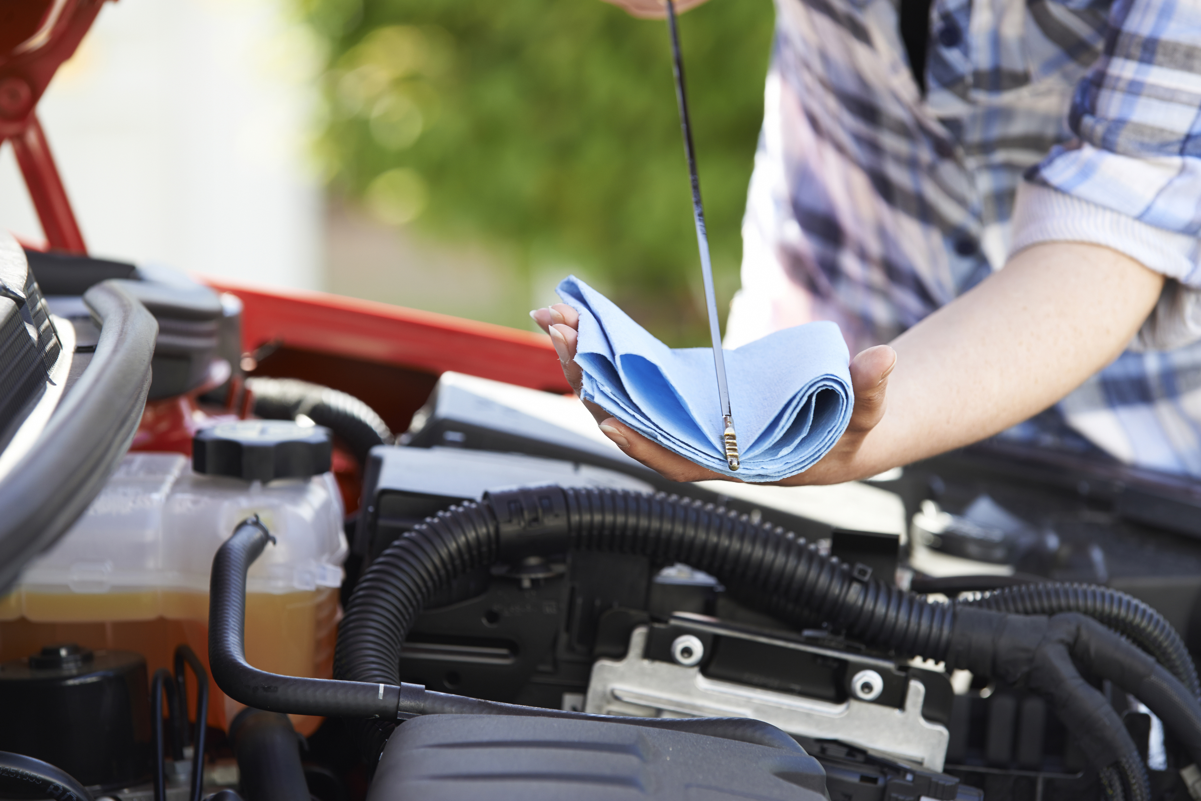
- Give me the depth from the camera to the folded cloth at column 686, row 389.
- That's 717 mm.
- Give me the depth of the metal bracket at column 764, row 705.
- That's 778 mm.
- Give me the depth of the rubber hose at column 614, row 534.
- That's 783 mm.
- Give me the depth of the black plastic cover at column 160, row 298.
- That's 866 mm.
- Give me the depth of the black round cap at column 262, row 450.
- That's 790 mm.
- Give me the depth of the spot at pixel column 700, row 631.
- That's 780 mm.
